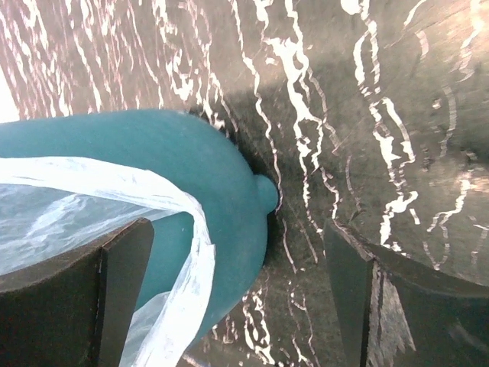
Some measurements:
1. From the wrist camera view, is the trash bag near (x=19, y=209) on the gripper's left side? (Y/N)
Y
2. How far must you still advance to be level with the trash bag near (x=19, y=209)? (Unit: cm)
1.0
